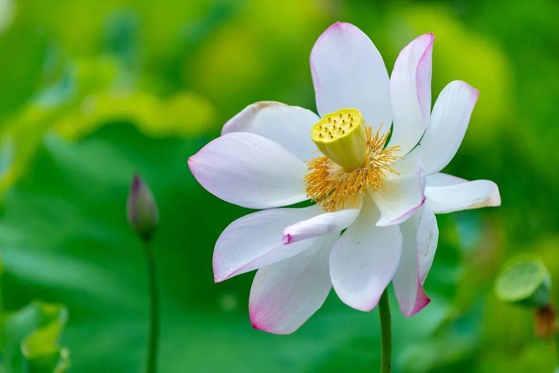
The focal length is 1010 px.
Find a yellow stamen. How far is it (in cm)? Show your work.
Pixel: (353, 180)
Opposite edges: (309, 196), (398, 147)
Apparent size = √((398 − 309)² + (196 − 147)²) = 102 px
Actual size ≈ 5.8 cm
Depth = focal length × actual size ÷ apparent size = 1010 × 5.8 ÷ 102 = 57.4 cm
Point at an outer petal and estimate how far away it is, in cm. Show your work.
Pixel: (411, 91)
Opposite edges: (403, 153), (419, 37)
Apparent size = √((419 − 403)² + (153 − 37)²) = 117 px
Actual size ≈ 6.3 cm
Depth = focal length × actual size ÷ apparent size = 1010 × 6.3 ÷ 117 = 54.4 cm
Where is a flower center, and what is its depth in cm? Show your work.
Pixel: (347, 159)
Opposite edges: (326, 210), (360, 113)
Apparent size = √((360 − 326)² + (210 − 113)²) = 103 px
Actual size ≈ 5.8 cm
Depth = focal length × actual size ÷ apparent size = 1010 × 5.8 ÷ 103 = 56.9 cm
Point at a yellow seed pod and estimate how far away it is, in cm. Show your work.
Pixel: (342, 138)
Opposite edges: (328, 114), (358, 166)
Apparent size = √((358 − 328)² + (166 − 114)²) = 60 px
Actual size ≈ 3.3 cm
Depth = focal length × actual size ÷ apparent size = 1010 × 3.3 ÷ 60 = 55.5 cm
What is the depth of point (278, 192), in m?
0.57
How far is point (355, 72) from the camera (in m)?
0.56
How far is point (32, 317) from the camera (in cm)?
67.2
